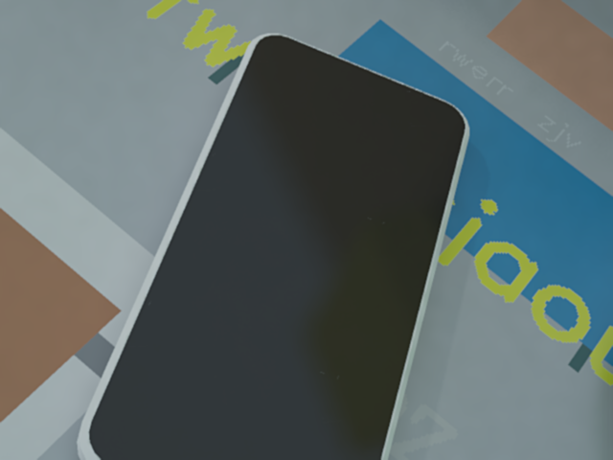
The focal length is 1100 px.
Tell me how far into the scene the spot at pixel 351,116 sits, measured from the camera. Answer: 0.328 meters.
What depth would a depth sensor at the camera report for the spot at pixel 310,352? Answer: 0.282 meters.
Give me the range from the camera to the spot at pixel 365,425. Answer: 0.275 meters.
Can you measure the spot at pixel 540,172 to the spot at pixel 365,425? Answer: 0.115 meters.
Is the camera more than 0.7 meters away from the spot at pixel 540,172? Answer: No.
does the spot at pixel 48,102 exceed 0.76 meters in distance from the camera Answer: No.
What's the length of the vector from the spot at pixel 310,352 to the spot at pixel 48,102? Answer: 0.104 meters.
